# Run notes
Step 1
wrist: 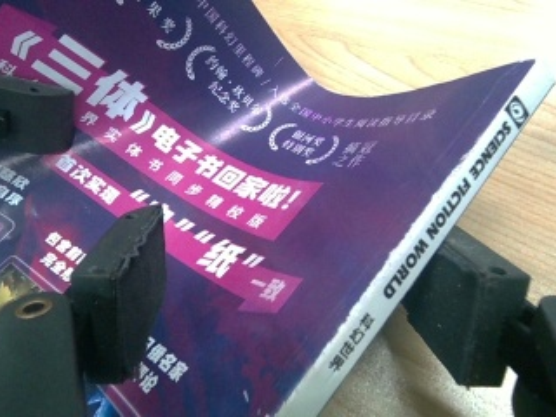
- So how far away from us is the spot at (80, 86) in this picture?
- The spot at (80, 86) appears at a camera distance of 126 mm.
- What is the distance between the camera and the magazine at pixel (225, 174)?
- From the viewpoint of this photo, the magazine at pixel (225, 174) is 133 mm away.
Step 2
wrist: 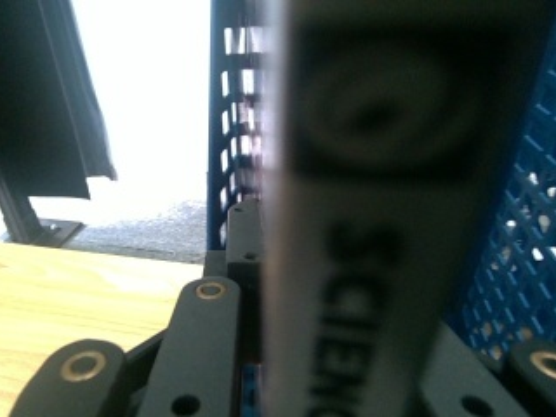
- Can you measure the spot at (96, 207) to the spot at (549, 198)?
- A straight line from the spot at (96, 207) to the spot at (549, 198) would be 1755 mm long.
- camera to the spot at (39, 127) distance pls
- From where the picture was taken, the spot at (39, 127) is about 1250 mm away.
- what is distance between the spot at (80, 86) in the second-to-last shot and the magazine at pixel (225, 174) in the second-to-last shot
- The estimated distance from the magazine at pixel (225, 174) in the second-to-last shot to the spot at (80, 86) in the second-to-last shot is 59 mm.
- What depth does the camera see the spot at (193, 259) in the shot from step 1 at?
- Looking through the camera, the spot at (193, 259) in the shot from step 1 is about 102 mm away.
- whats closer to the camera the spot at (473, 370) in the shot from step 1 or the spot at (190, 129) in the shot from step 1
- Of the spot at (473, 370) in the shot from step 1 and the spot at (190, 129) in the shot from step 1, the camera is closer to the spot at (473, 370) in the shot from step 1.
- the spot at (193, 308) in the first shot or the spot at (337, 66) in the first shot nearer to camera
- In the comparison between the spot at (193, 308) in the first shot and the spot at (337, 66) in the first shot, the closer to the camera is the spot at (193, 308) in the first shot.
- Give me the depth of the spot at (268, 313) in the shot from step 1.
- In camera coordinates, the spot at (268, 313) in the shot from step 1 has a depth of 78 mm.
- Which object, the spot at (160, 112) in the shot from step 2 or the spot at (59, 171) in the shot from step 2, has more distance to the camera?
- Comparing the spot at (59, 171) in the shot from step 2 and the spot at (160, 112) in the shot from step 2, the more distant object is the spot at (160, 112) in the shot from step 2.
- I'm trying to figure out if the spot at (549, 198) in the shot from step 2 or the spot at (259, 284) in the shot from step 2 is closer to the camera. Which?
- Of the spot at (549, 198) in the shot from step 2 and the spot at (259, 284) in the shot from step 2, the lower depth value goes to the spot at (259, 284) in the shot from step 2.
